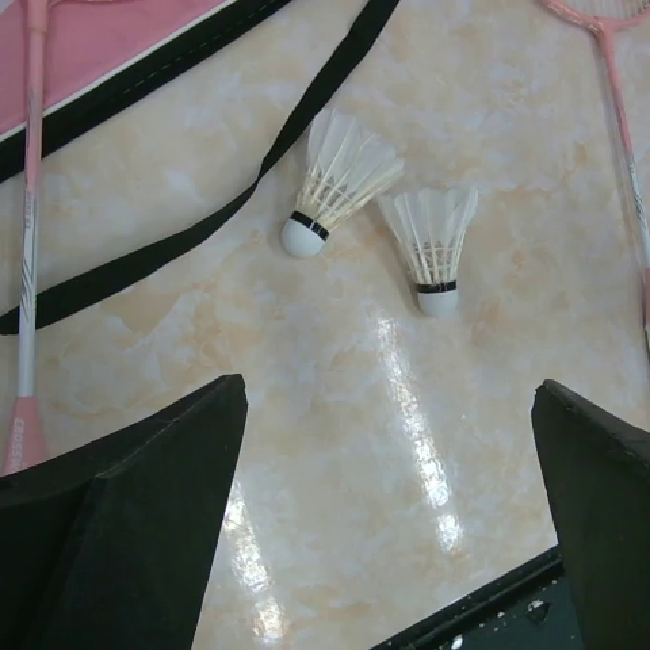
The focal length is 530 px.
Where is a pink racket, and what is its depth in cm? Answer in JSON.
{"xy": [27, 450], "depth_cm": 26.2}
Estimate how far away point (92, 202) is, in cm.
29.9
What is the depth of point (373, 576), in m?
0.334
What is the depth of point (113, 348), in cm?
29.5
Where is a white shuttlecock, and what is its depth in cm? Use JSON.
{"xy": [427, 220], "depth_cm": 31.9}
